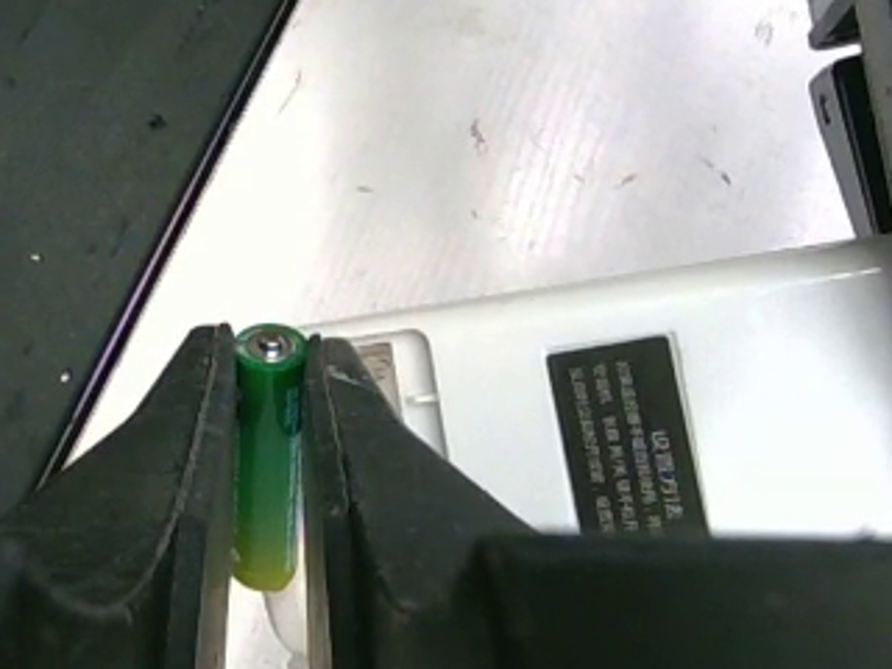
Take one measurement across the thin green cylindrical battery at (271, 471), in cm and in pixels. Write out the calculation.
Actual span ≈ 3.6 cm
Endpoints: (271, 324), (271, 592)
Span in the image = 592 - 324 = 268 px
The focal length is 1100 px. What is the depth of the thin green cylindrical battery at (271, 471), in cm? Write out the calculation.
Depth = focal length · actual span / span in the image = 1100 · 3.6 / 268 = 14.8 cm
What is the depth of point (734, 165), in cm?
33.8
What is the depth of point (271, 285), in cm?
31.2
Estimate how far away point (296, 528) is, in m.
0.146
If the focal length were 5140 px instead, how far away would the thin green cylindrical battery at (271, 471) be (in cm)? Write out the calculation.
Depth = focal length · actual span / span in the image = 5140 · 3.6 / 268 = 69.0 cm
